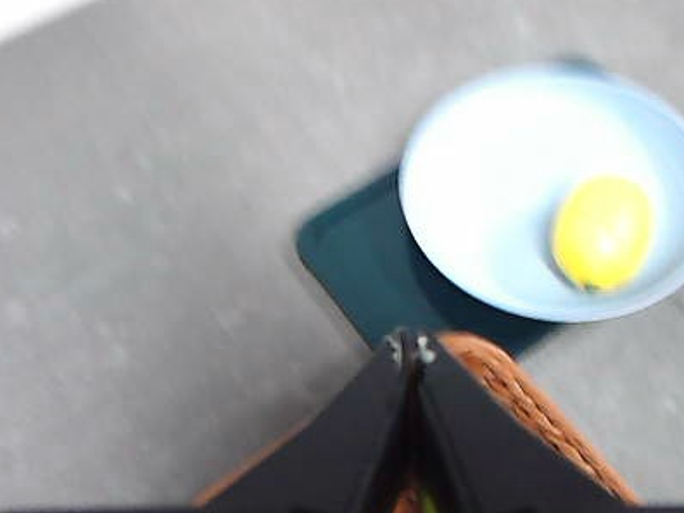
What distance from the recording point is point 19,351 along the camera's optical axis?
52.3 centimetres

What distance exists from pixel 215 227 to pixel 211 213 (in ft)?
0.043

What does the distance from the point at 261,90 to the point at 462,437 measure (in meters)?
0.560

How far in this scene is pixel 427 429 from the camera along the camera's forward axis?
104 millimetres

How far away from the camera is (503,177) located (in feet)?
1.779

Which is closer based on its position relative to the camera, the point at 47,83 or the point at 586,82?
the point at 586,82

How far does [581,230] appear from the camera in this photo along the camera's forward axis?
442mm

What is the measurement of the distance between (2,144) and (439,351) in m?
0.585

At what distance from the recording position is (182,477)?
46.1 cm

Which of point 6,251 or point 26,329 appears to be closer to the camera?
point 26,329

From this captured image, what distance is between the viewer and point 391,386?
4.32 inches

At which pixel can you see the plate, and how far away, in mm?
[494, 171], 546 mm

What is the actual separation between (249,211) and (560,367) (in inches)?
9.40

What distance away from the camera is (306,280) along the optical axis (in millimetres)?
522

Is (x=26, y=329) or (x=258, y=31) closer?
(x=26, y=329)

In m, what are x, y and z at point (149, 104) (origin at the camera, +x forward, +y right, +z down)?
(0.633, -0.152, -0.121)

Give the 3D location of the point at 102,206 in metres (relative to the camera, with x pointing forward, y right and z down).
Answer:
(0.580, -0.170, -0.037)

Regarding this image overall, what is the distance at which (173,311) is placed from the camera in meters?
0.523
